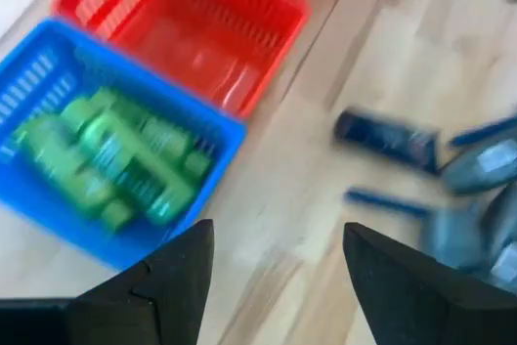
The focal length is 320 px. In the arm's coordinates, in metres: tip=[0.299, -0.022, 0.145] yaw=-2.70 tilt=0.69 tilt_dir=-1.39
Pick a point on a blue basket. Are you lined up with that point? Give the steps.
Blue basket: at (3, 107)
Spot straight below the gripper: (224, 261)
Offset right in the picture ≈ -0.155 m
Offset up in the picture ≈ 0.093 m
Picture right, in the arm's axes = (cos(yaw), sin(yaw)) = (cos(-2.70), sin(-2.70)) = (-0.904, -0.427)
Picture up, in the arm's axes = (-sin(yaw), cos(yaw)) = (0.427, -0.904)
Move = offset right × picture right + offset up × picture up = -0.155 × (-0.904, -0.427) + 0.093 × (0.427, -0.904) = (0.180, -0.018) m
Target = tip + move = (0.299, -0.022) + (0.180, -0.018) = (0.479, -0.040) m
Length of the move = √(0.180² + (-0.018)²) = 0.181 m
Lined up (within 0.02 m)? 0.181 ≥ 0.02, so no
